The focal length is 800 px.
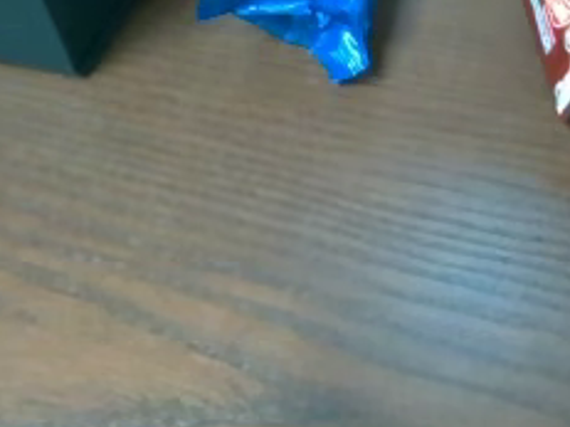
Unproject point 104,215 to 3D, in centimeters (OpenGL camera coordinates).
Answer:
(-5.1, -0.1, -23.4)

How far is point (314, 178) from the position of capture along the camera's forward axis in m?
0.234

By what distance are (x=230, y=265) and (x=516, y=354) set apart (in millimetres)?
80

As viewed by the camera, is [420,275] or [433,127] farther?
[433,127]

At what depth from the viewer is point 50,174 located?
243 millimetres

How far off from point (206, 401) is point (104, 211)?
0.067 meters

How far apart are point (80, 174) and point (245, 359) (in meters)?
0.079

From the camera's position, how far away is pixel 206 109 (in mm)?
252

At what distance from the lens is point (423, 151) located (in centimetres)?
23.6

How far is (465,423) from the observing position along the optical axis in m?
0.191

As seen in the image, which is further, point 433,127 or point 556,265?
point 433,127

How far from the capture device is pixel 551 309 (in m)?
0.205

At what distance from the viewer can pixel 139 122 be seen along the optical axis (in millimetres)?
251

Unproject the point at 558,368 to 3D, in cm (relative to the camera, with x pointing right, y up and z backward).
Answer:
(6.9, -3.9, -19.6)

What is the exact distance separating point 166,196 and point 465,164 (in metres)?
0.088

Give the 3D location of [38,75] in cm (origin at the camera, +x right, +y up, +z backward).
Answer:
(-7.9, 4.5, -26.6)

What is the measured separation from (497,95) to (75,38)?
0.436 feet

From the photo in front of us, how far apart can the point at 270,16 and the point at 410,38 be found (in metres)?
0.047

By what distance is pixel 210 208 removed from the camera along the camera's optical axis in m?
0.231

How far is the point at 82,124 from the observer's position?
0.253m
